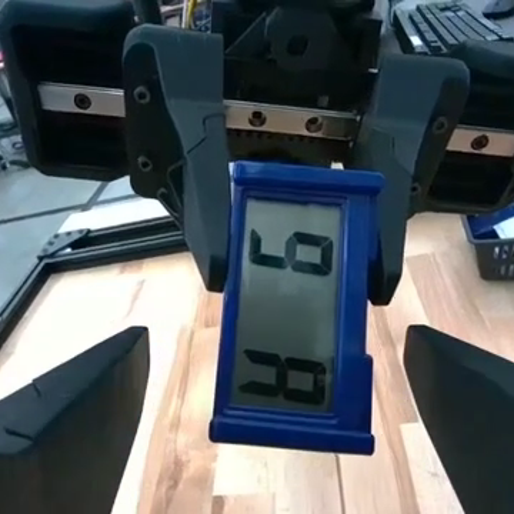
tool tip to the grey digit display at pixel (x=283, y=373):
1.5 cm
